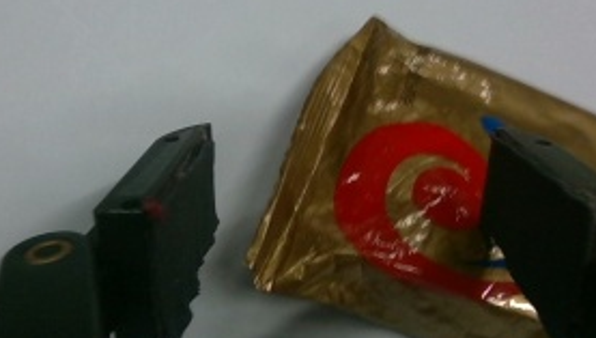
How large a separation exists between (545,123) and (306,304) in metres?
0.072

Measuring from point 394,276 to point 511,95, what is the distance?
54 millimetres

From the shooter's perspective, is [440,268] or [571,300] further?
[440,268]

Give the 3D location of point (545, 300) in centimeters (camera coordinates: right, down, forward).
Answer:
(4.0, 2.1, 7.5)

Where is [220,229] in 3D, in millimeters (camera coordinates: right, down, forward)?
(-19, 15, 119)

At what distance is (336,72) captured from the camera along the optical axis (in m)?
0.123

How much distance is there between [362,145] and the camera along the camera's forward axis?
0.114 metres

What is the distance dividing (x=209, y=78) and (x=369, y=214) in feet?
0.216

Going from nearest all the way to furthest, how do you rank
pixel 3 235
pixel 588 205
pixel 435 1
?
pixel 588 205, pixel 3 235, pixel 435 1

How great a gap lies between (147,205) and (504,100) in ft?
0.285

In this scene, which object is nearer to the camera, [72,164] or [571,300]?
[571,300]

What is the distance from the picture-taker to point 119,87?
0.132m

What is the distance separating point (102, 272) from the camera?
0.067 meters

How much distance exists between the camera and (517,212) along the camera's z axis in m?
0.082

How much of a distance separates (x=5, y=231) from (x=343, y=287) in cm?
7.8

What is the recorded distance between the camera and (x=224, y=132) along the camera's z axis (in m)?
0.132

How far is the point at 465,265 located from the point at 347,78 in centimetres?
5.7

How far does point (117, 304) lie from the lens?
0.228 ft

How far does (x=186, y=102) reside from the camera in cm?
13.4

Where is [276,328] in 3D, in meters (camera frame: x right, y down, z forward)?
(-0.005, 0.037, 0.110)

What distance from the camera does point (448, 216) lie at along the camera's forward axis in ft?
0.300

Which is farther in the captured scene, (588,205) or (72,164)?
(72,164)

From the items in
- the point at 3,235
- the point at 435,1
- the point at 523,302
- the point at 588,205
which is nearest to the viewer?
the point at 588,205
